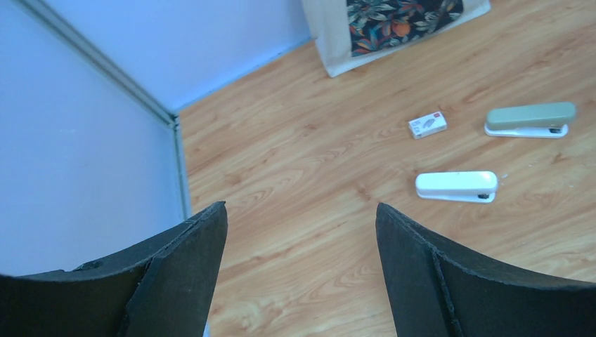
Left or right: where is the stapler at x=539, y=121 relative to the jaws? Right, judging by the image.
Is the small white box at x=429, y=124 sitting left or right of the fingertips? Confirmed: right.
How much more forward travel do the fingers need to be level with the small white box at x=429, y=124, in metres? Close to 0.300 m.
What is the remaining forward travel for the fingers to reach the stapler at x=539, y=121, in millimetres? The stapler at x=539, y=121: 246 mm.
